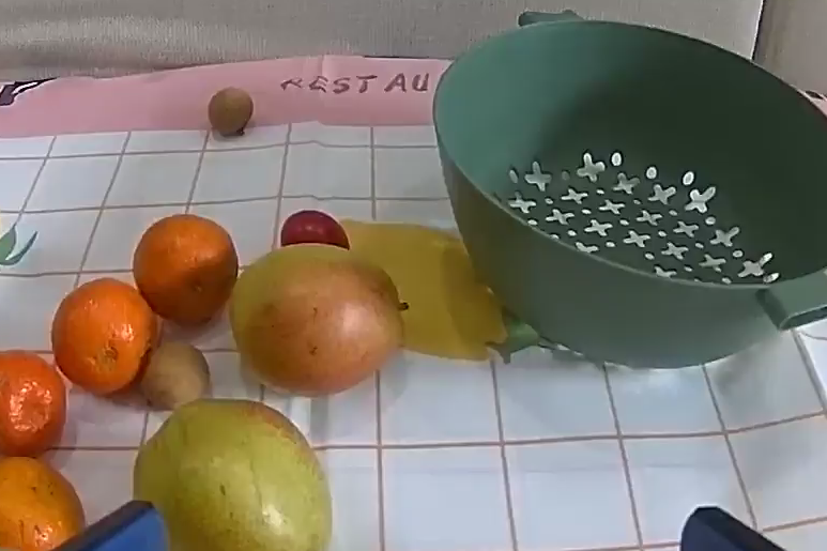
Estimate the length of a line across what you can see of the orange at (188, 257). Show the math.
True size ≈ 4.5 cm
Edge pixels: (165, 316), (205, 217)
Apparent size = √((205 - 165)² + (316 - 217)²) = 107 px
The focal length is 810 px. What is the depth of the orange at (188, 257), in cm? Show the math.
Distance from the camera = focal length × true size / apparent size = 810 × 4.5 / 107 = 34.1 cm
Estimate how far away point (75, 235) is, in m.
0.385
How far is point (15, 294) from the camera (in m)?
0.357
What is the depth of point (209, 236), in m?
0.330
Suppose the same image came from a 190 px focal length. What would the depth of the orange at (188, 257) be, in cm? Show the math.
Distance from the camera = focal length × true size / apparent size = 190 × 4.5 / 107 = 8.0 cm
